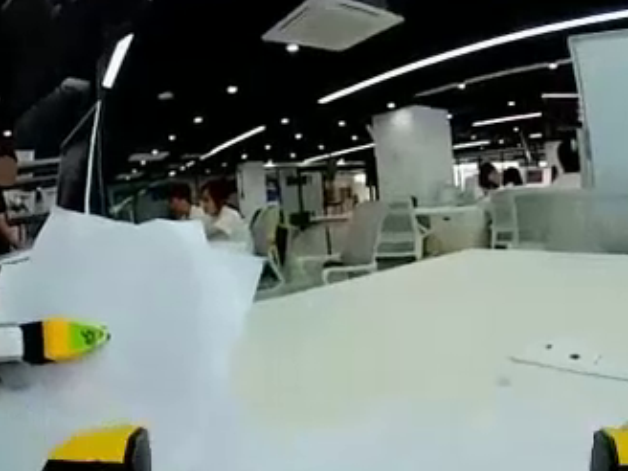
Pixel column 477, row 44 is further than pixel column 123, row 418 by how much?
354.4 cm
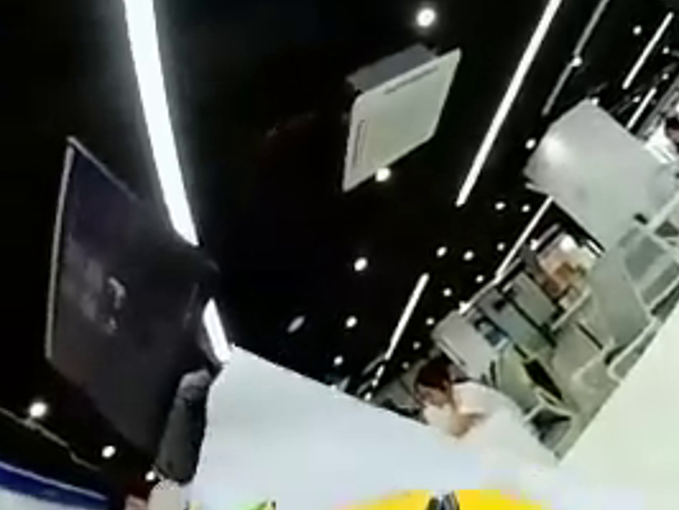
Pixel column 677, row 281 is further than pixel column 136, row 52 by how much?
91.0 cm
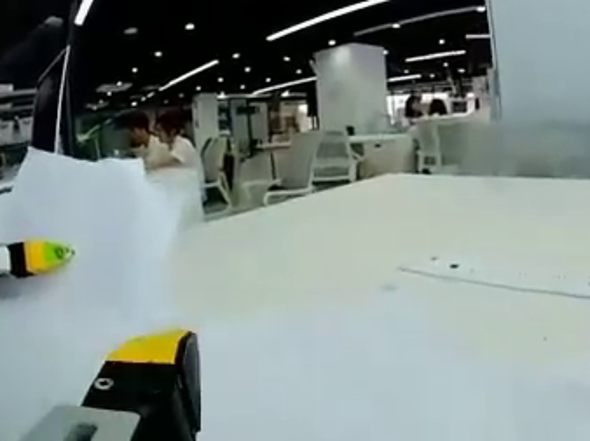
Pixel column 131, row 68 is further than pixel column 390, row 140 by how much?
184.8 cm
